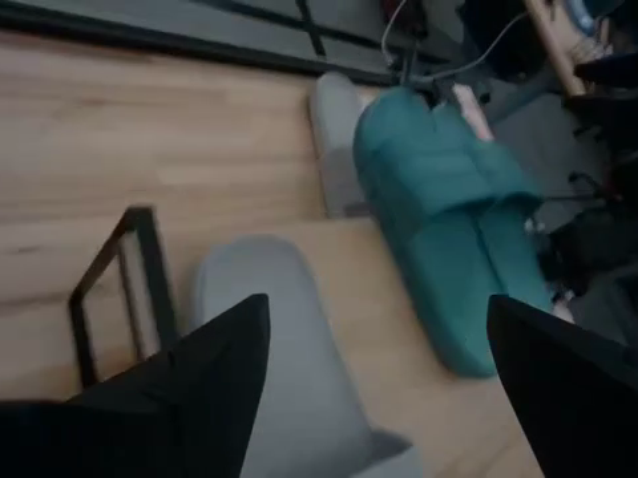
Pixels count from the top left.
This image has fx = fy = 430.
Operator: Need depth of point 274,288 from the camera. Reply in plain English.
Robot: The range from the camera to point 274,288 is 25 cm.
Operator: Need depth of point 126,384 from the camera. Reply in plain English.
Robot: The range from the camera to point 126,384 is 6 cm.
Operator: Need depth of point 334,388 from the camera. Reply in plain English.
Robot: The range from the camera to point 334,388 is 25 cm.
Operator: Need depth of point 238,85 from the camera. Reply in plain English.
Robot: The range from the camera to point 238,85 is 53 cm.
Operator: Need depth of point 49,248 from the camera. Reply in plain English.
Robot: The range from the camera to point 49,248 is 35 cm.
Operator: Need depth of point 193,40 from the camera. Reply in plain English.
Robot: The range from the camera to point 193,40 is 50 cm.
